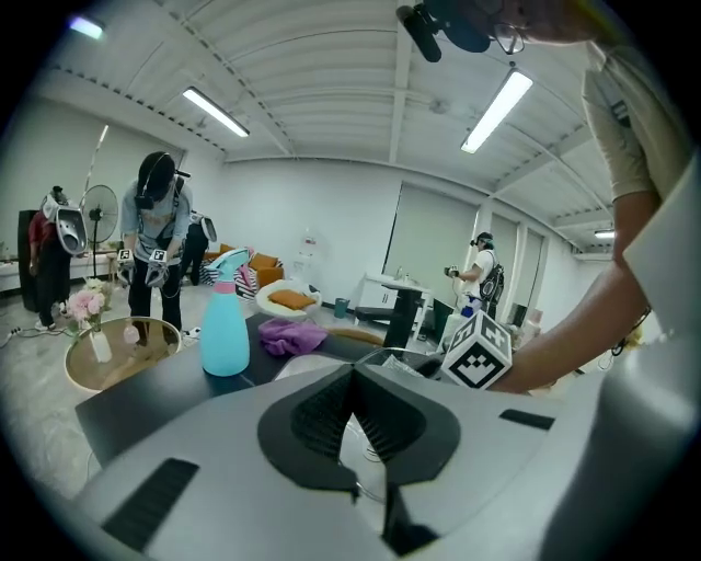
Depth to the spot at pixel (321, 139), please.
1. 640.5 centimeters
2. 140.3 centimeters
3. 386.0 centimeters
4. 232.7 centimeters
4. 232.7 centimeters
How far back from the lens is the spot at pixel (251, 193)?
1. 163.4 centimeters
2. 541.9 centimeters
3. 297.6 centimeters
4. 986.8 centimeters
3. 297.6 centimeters
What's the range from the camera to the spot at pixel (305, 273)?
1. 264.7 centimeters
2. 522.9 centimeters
1. 264.7 centimeters
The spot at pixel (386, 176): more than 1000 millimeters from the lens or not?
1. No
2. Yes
2. Yes
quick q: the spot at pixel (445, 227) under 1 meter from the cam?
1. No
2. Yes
1. No
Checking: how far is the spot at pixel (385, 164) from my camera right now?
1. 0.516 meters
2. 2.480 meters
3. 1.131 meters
2. 2.480 meters
